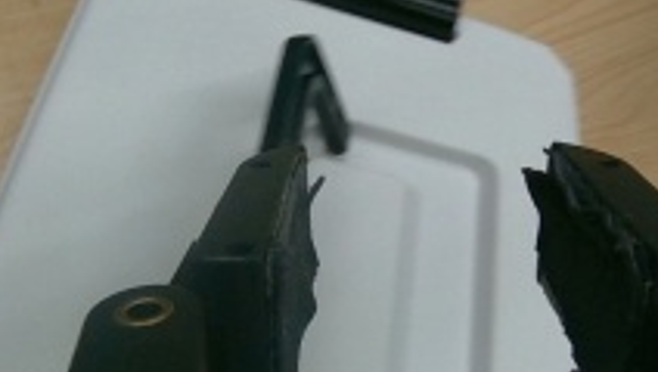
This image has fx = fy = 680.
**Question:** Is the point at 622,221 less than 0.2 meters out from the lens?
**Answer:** Yes.

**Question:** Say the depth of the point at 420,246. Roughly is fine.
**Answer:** Approximately 21 centimeters.

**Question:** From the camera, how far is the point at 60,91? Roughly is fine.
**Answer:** About 20 centimeters from the camera.

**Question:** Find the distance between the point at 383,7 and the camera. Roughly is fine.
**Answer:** 24 centimeters, roughly.

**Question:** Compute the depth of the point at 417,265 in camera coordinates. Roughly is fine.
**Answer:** Close to 20 centimeters.

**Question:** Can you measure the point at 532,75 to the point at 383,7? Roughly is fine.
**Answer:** About 6 centimeters.

